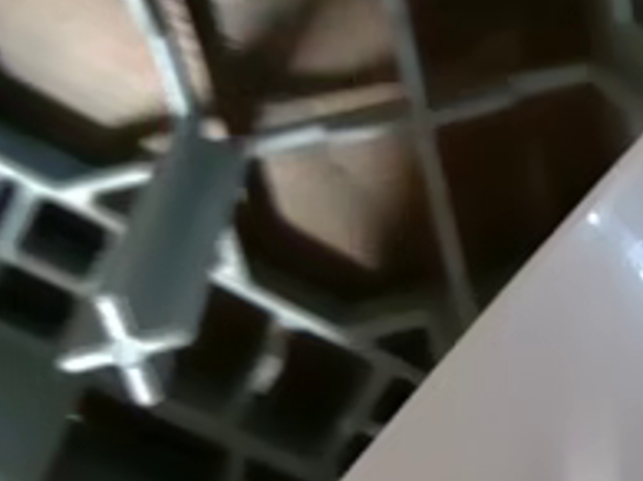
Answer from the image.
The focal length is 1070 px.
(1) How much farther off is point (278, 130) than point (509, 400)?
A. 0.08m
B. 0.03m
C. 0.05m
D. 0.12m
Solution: D. 0.12m
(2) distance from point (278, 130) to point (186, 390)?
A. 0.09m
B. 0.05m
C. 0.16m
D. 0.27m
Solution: B. 0.05m
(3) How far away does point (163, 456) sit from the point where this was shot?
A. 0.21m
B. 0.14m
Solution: A. 0.21m
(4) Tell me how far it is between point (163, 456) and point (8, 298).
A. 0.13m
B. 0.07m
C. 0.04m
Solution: C. 0.04m
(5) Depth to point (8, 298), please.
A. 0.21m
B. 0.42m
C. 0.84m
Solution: A. 0.21m
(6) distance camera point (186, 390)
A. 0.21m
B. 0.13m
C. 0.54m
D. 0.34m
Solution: A. 0.21m
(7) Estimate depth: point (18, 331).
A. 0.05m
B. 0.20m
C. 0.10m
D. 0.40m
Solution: B. 0.20m
